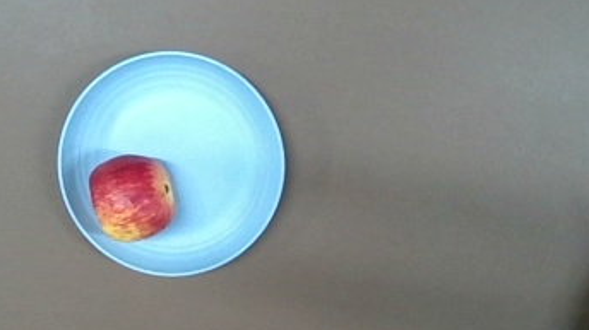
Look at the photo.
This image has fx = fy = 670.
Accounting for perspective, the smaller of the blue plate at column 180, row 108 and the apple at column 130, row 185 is the apple.
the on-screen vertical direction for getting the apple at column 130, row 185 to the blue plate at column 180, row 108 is up
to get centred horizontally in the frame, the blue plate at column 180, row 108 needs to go right.
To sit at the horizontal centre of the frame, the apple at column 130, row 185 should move right.
